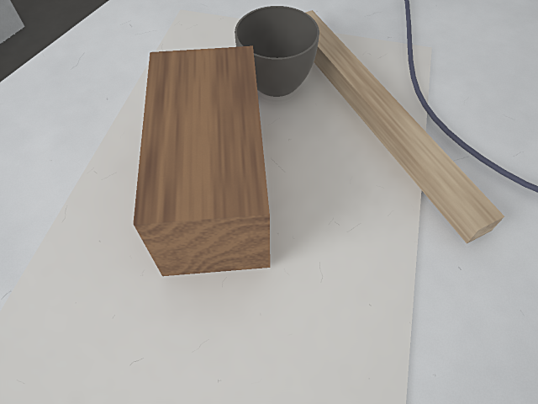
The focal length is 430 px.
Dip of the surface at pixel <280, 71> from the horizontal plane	86 deg
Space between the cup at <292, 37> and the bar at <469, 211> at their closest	1.1 cm
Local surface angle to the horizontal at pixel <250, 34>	83 deg
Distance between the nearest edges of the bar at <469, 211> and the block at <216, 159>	7.5 cm
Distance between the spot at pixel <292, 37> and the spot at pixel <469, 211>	20.1 cm
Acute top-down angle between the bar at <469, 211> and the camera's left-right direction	63 deg
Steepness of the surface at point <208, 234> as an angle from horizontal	90 deg
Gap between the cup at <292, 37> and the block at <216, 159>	1.3 cm
